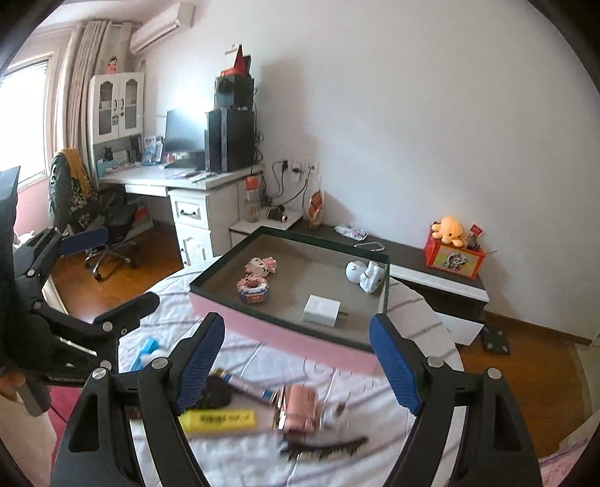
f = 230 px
The spot at (363, 70) lies at roughly 92.1 centimeters from the camera.
The camera sees the spot at (141, 242) at a depth of 189.1 centimeters.
From the viewpoint of this photo, the spot at (183, 163) is 144.5 centimeters away.
